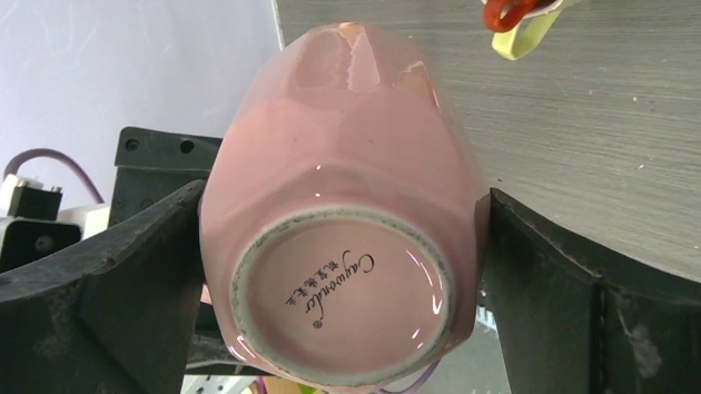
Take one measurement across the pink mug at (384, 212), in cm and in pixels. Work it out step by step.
True size ≈ 6.6 cm
Endpoints: (205, 187), (486, 227)
Apparent size = √((486 - 205)² + (227 - 187)²) = 284 px
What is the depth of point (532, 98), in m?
0.441
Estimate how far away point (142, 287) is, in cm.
8.9
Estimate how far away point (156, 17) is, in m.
0.696
